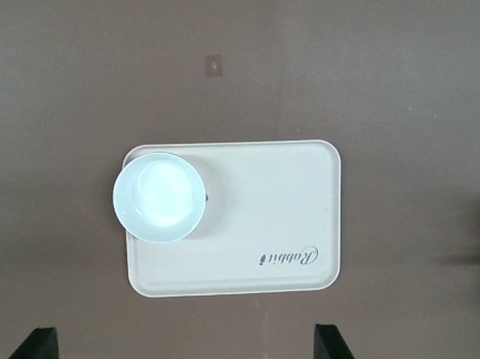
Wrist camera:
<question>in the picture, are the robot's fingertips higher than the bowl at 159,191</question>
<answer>No.</answer>
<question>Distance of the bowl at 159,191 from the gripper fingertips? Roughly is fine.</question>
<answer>That's about 435 mm.</answer>
